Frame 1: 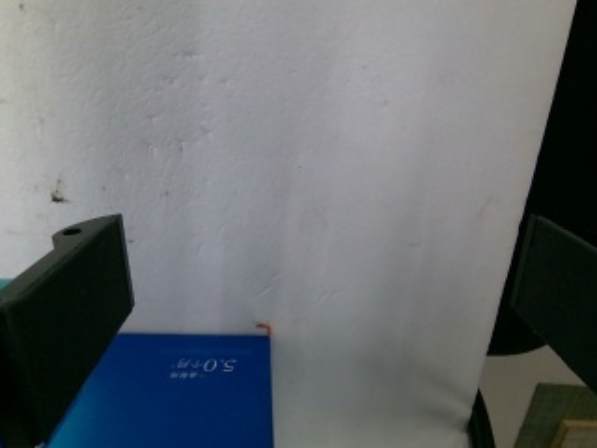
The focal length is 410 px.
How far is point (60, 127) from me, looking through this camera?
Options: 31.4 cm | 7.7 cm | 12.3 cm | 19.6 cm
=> 19.6 cm
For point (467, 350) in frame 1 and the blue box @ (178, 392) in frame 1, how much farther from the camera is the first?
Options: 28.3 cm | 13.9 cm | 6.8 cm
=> 6.8 cm
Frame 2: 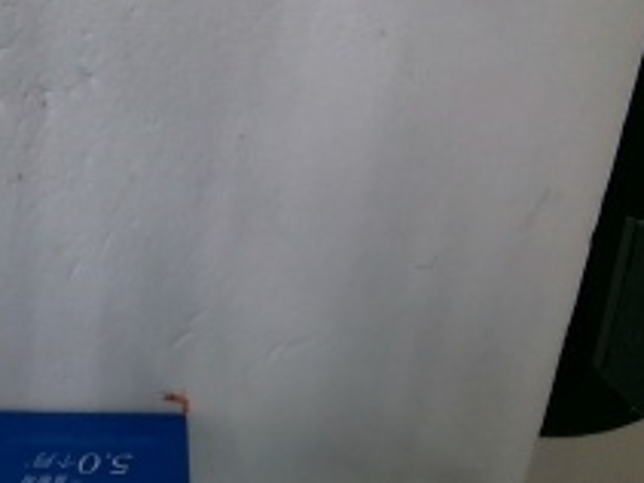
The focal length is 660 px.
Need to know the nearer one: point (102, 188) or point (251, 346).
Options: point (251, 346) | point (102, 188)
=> point (102, 188)
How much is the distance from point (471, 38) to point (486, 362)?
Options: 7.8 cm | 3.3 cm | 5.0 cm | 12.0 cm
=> 12.0 cm
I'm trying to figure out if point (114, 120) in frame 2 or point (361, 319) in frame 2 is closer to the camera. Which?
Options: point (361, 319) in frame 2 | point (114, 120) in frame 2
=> point (114, 120) in frame 2
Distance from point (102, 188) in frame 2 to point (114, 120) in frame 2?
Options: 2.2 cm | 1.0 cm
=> 2.2 cm
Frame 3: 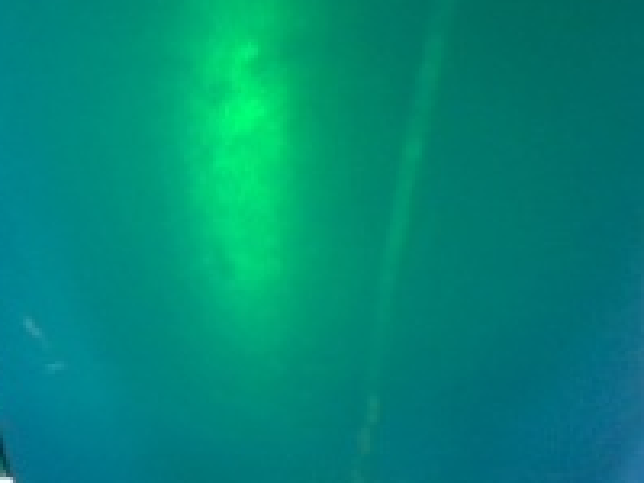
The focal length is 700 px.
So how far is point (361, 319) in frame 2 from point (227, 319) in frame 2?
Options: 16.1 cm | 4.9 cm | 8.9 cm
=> 4.9 cm
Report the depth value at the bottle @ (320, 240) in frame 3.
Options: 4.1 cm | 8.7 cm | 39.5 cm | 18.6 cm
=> 4.1 cm
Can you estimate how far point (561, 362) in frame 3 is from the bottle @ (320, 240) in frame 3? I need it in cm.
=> 1.9 cm
